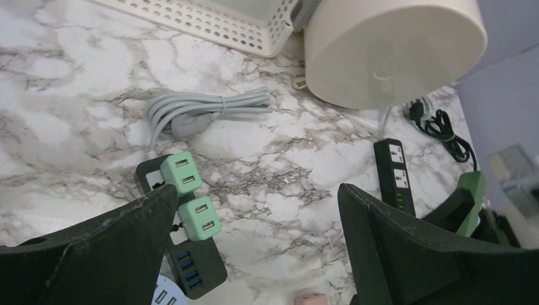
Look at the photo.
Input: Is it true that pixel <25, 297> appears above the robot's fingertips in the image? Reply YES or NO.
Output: NO
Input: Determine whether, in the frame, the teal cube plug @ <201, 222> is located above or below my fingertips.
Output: below
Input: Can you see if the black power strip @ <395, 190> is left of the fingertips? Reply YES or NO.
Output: NO
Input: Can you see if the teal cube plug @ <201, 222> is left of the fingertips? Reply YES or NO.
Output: YES
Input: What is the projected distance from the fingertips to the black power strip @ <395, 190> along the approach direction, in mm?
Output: around 190 millimetres
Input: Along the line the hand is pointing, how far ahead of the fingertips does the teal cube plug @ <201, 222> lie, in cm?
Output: around 4.1 centimetres
